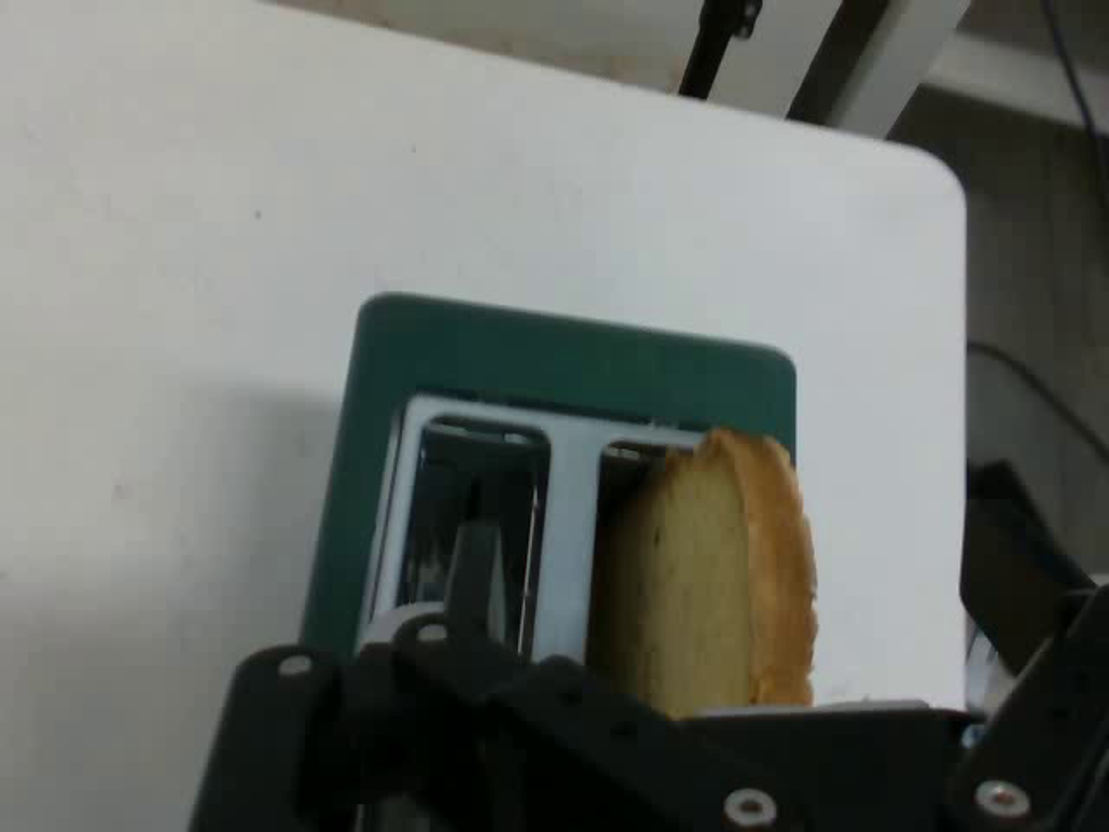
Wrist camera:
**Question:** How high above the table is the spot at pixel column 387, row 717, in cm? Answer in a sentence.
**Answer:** It's 30.0 cm up.

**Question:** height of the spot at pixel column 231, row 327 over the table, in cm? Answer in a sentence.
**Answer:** It's 0.0 cm up.

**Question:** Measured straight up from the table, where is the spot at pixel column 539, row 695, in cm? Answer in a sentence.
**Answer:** It's 31.8 cm up.

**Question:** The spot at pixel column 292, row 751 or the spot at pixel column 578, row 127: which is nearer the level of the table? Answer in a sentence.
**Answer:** The spot at pixel column 578, row 127 is lower.

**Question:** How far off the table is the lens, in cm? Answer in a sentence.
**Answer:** The camera is at 43.4 cm.

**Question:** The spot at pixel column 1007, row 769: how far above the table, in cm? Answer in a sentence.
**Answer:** It's 33.8 cm up.

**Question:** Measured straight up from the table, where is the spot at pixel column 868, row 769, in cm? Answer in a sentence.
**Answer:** Its height is 32.6 cm.

